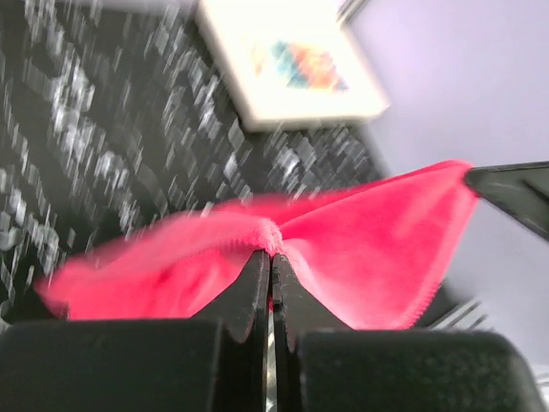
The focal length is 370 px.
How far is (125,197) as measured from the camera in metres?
0.494

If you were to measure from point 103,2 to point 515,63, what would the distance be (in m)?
0.726

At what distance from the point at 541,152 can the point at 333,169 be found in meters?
0.376

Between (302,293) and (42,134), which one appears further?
(42,134)

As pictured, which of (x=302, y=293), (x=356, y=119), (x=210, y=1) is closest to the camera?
(x=302, y=293)

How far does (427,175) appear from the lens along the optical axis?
0.285m

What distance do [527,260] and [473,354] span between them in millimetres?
839

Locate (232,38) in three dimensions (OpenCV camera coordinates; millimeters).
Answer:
(-76, -303, 680)

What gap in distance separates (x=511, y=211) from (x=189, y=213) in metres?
0.398

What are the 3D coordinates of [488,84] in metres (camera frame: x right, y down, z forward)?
(0.414, -0.234, 0.716)

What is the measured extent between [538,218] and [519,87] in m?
0.557

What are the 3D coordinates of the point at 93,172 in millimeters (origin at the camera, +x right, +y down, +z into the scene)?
(-237, -43, 486)

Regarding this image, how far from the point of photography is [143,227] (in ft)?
1.607

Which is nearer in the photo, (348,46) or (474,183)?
(474,183)

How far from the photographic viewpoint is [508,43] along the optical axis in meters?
0.678

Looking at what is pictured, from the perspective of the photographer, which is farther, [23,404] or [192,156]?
[192,156]

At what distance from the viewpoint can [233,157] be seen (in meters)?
0.616

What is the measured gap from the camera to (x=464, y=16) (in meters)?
0.728

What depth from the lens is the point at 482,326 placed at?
770 mm

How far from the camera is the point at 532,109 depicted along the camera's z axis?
0.668 meters

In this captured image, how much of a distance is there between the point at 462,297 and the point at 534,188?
0.629 m

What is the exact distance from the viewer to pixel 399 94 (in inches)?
33.90

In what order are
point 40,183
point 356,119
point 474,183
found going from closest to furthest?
point 474,183, point 40,183, point 356,119
